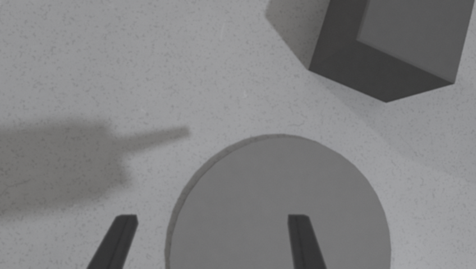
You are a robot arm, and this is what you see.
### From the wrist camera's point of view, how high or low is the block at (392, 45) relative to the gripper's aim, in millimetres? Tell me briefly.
About 37 mm up.

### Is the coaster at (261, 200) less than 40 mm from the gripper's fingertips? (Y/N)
N

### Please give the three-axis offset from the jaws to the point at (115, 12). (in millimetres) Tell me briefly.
Head 47 mm to the left, 43 mm up and 81 mm forward.

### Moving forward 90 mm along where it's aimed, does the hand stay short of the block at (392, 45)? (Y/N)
N

